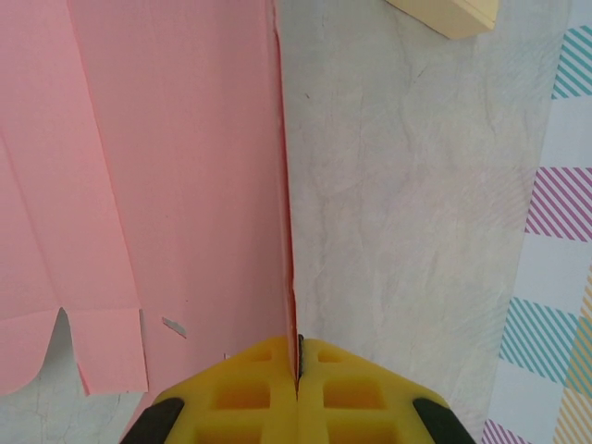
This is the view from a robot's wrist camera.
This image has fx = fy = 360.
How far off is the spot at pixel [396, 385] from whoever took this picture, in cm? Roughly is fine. 7 centimeters.
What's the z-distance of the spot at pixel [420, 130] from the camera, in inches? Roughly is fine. 14 inches, roughly.
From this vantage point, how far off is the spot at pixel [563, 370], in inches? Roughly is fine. The camera is 17 inches from the spot at pixel [563, 370].
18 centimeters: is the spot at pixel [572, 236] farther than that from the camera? yes
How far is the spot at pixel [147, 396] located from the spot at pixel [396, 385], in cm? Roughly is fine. About 22 centimeters apart.
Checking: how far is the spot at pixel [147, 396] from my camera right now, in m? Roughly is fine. The camera is 0.23 meters from the spot at pixel [147, 396].
